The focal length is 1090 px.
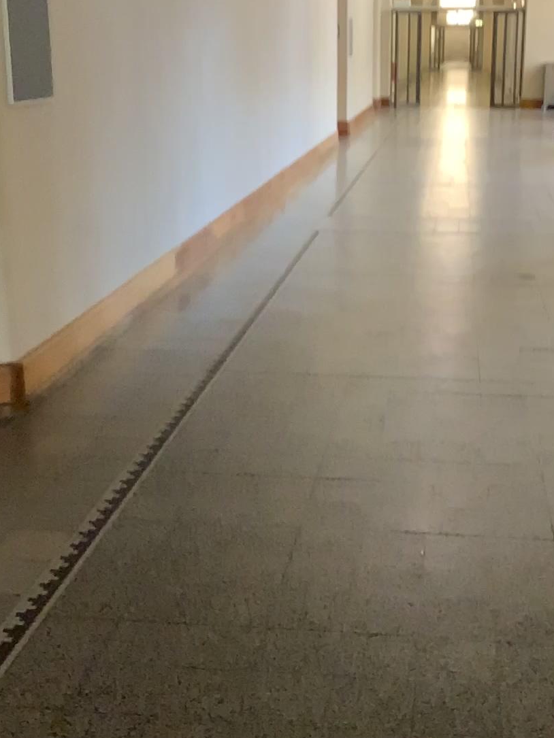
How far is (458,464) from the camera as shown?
4.03m

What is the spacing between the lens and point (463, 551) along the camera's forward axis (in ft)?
11.1

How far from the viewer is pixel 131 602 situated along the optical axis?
311 centimetres

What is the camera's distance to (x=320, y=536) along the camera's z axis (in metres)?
3.49

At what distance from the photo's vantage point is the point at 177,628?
9.75 ft

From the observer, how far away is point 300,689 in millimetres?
2685

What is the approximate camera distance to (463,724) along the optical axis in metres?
2.52

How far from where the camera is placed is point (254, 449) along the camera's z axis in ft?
13.8
